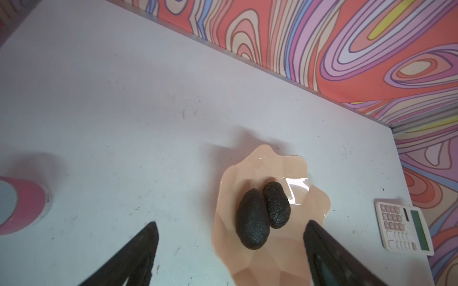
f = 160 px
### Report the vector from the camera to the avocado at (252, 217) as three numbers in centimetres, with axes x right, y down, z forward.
(3.8, 12.4, 27.5)

